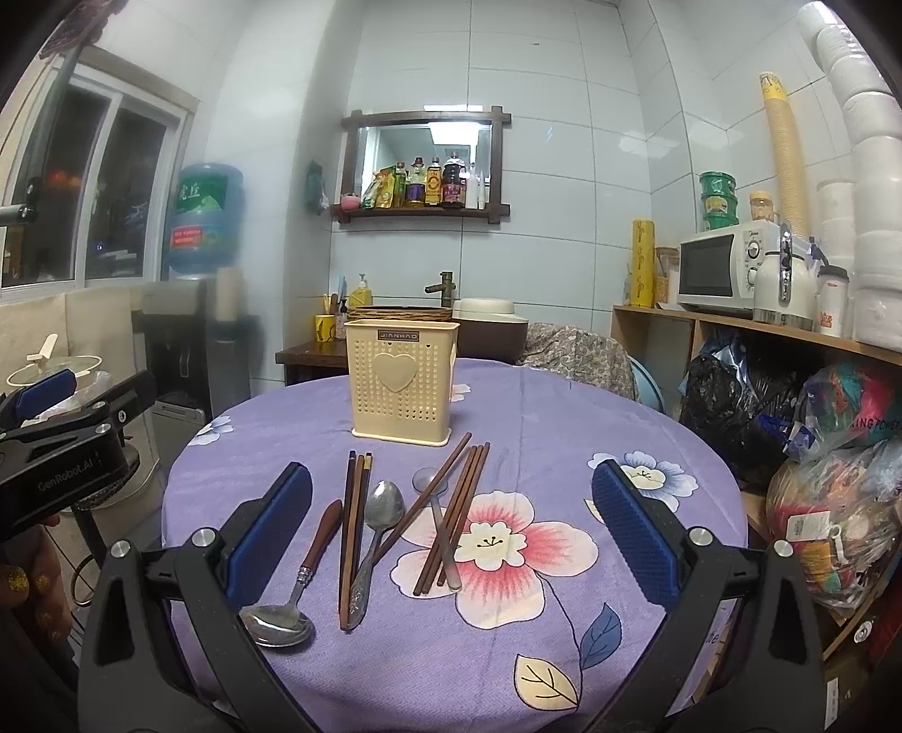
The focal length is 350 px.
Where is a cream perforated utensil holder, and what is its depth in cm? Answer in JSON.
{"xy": [402, 382], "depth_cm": 42.7}
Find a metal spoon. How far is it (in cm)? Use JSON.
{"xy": [379, 522], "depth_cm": 26.8}
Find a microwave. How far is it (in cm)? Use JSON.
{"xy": [722, 271], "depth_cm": 75.0}
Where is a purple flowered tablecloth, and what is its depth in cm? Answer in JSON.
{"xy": [508, 649], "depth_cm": 15.3}
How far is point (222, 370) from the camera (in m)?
0.97
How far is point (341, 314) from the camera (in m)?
1.34
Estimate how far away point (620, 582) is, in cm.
19.8
